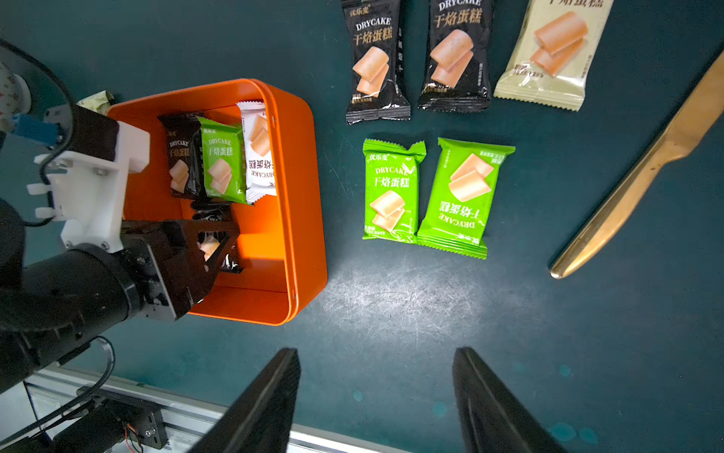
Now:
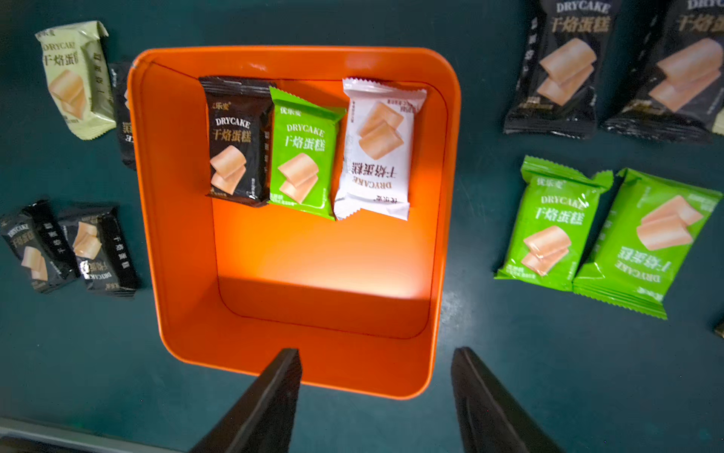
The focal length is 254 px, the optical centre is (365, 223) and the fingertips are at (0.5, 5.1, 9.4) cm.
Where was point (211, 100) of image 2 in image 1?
[166, 130]
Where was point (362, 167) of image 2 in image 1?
[255, 163]
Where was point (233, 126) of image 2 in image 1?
[179, 146]
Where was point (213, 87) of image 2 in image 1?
[167, 122]
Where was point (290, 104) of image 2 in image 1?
[208, 126]
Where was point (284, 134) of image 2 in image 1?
[208, 147]
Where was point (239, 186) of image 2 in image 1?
[186, 187]
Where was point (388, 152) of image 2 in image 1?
[269, 150]
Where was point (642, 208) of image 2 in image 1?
[448, 167]
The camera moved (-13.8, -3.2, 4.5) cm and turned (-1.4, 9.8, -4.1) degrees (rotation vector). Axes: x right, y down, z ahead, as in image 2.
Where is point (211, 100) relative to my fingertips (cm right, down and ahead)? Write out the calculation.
Match in image 1: (166, 130)
Lens distortion: small
Corrected for the turn = (166, 130) rotated by (1.4, -9.8, 4.1) degrees = (91, 88)
Shift in x = 91 - 211 = -120 px
Pixels from centre = 91 - 365 = -274 px
Depth = (focal length · move right - pixels from centre · move ahead) / shift = (254 · (-13.8) - (-274) · 4.5) / (-120) = (-3505.2 - (-1233)) / (-120) = -2272.2 / (-120) = 18.9 cm
Right of the camera ≈ -11.5 cm
Down from the camera ≈ -8.6 cm
Offset = (right, down, depth) - fingertips = (-11.5, -8.6, 18.9) - (0.5, 5.1, 9.4) = (-12.0, -13.7, 9.5) cm
Between the fingers? no
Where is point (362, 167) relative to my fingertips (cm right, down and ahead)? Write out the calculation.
Match in image 1: (255, 163)
Lens distortion: small
Corrected for the turn = (255, 163) rotated by (1.4, -9.8, 4.1) degrees = (203, 140)
Shift in x = 203 - 362 = -159 px
Pixels from centre = 203 - 365 = -162 px
Depth = (focal length · move right - pixels from centre · move ahead) / shift = (254 · (-13.8) - (-162) · 4.5) / (-159) = (-3505.2 - (-729)) / (-159) = -2776.2 / (-159) = 17.5 cm
Right of the camera ≈ -0.2 cm
Down from the camera ≈ -3.6 cm
Offset = (right, down, depth) - fingertips = (-0.2, -3.6, 17.5) - (0.5, 5.1, 9.4) = (-0.7, -8.7, 8.1) cm
Between the fingers? no
